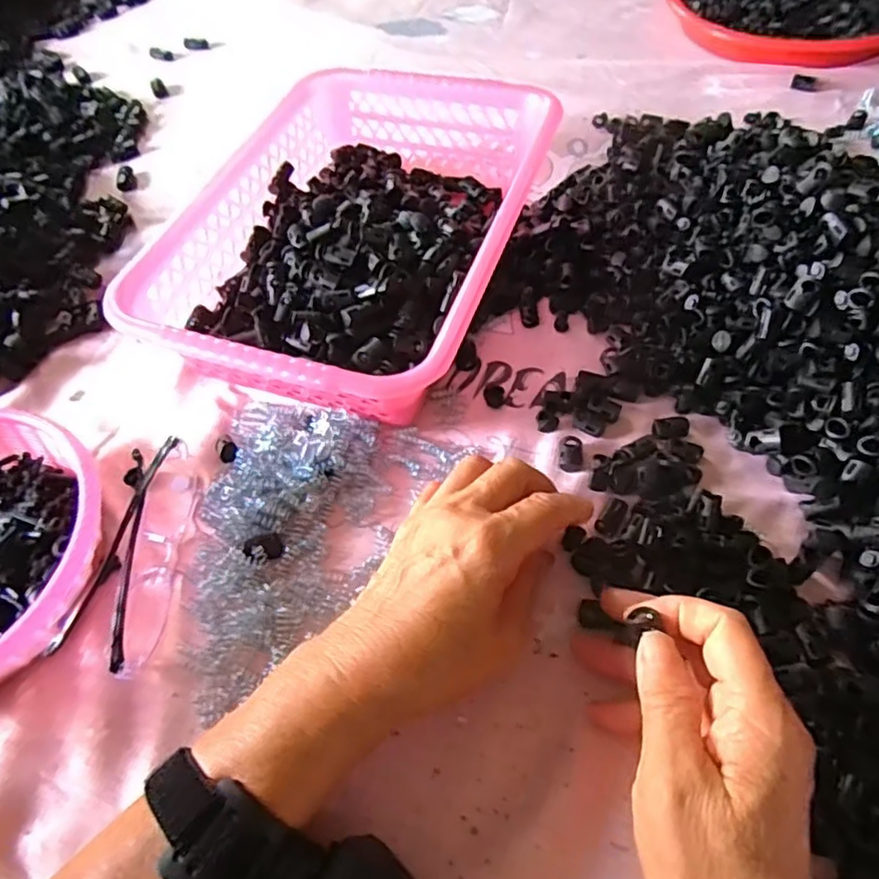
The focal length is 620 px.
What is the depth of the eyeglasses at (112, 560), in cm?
34.3
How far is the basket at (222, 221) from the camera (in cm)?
44.1
